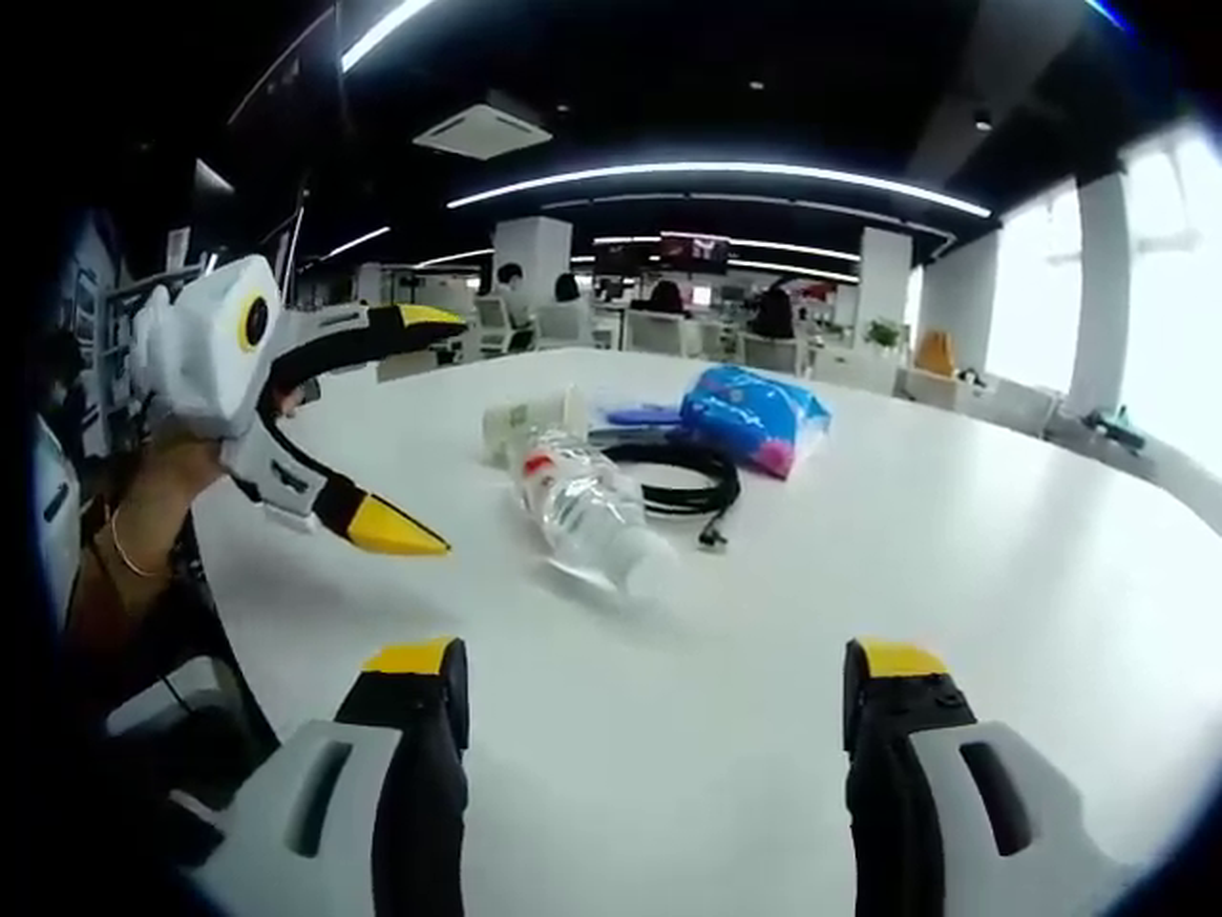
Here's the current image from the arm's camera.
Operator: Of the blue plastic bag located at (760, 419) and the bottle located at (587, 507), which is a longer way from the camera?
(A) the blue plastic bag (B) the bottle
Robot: A
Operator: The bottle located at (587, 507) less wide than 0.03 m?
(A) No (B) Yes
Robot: A
